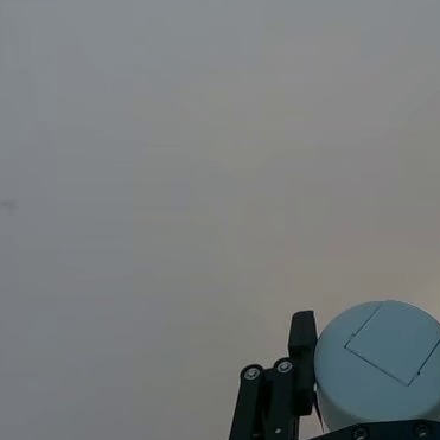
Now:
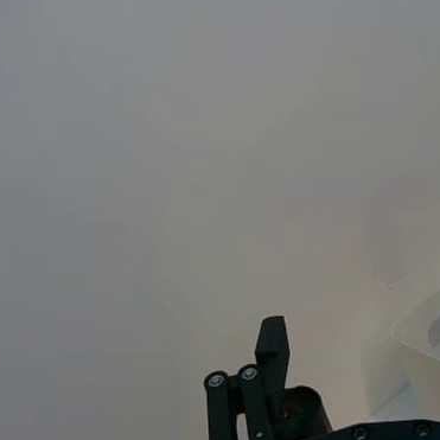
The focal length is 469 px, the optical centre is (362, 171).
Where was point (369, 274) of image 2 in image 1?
[422, 269]
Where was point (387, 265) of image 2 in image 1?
[439, 260]
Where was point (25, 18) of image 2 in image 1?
[95, 26]
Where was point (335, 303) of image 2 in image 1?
[389, 298]
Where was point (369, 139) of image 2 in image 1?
[419, 134]
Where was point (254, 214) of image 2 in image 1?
[309, 210]
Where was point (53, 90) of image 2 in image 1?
[121, 94]
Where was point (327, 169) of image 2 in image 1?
[379, 164]
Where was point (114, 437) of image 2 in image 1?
[184, 426]
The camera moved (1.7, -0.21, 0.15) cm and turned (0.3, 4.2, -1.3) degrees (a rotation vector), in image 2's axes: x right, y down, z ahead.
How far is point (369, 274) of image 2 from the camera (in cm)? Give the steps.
Same point in image 1: (422, 269)
Lens distortion: small
Without the rotation = (422, 269) rotated by (-0.3, -4.2, 1.3) degrees = (385, 272)
Parallax in x = 385 - 369 = 16 px
Pixels from centre = 385 - 362 = 23 px
Depth = (focal length * move right - pixels from centre * move ahead) / parallax = (469 * 1.7 - 23 * 0.15) / 16 = (797.3 - 3.45) / 16 = 793.85 / 16 = 49.6 cm
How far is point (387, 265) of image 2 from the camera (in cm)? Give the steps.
Same point in image 1: (439, 260)
Lens distortion: small
Without the rotation = (439, 260) rotated by (-0.3, -4.2, 1.3) degrees = (402, 263)
Parallax in x = 402 - 387 = 15 px
Pixels from centre = 402 - 362 = 40 px
Depth = (focal length * move right - pixels from centre * move ahead) / parallax = (469 * 1.7 - 40 * 0.15) / 15 = (797.3 - 6) / 15 = 791.3 / 15 = 52.8 cm
